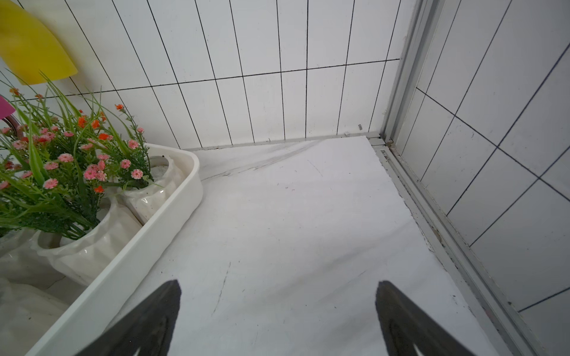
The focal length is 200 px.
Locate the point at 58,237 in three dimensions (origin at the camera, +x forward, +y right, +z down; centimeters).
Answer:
(23.2, -25.5, 6.5)

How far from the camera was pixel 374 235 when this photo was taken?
0.921 ft

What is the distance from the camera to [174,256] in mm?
281

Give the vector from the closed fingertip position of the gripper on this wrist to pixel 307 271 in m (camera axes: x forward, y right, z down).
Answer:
(0.157, 0.037, 0.060)

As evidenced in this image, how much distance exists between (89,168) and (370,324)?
12.72 inches

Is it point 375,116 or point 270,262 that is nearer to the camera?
point 270,262

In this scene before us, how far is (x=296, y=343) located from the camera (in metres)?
0.202

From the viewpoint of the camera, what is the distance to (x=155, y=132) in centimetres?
47.5

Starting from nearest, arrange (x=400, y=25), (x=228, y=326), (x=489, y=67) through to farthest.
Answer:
(x=228, y=326), (x=489, y=67), (x=400, y=25)

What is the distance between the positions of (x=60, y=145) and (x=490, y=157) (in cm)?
54.7

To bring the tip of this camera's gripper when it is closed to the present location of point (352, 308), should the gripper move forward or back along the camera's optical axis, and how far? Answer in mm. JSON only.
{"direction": "forward", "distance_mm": 125}

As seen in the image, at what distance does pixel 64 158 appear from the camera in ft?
0.651

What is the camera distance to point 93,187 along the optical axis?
0.211 m

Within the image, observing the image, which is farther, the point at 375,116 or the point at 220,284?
the point at 375,116

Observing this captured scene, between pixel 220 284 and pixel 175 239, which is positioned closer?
pixel 220 284

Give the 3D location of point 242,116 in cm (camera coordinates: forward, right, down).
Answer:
(45.6, -8.1, -13.0)

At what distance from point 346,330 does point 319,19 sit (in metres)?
0.432

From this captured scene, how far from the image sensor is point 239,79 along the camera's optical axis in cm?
40.8

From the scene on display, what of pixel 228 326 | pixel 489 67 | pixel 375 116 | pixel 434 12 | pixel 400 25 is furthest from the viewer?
pixel 375 116

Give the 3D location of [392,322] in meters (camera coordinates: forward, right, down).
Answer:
(0.084, 0.049, 0.057)

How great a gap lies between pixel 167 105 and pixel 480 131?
54.3 centimetres

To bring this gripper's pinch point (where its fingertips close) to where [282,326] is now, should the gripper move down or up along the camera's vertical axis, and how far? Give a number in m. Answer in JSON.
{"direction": "down", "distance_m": 0.098}

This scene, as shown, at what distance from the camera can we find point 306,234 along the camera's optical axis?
11.43 inches

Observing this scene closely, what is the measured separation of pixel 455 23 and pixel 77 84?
68.5 centimetres

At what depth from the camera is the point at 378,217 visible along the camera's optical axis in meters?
0.302

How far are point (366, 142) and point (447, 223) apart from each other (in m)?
0.201

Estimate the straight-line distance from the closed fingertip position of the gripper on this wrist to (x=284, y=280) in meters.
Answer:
0.166
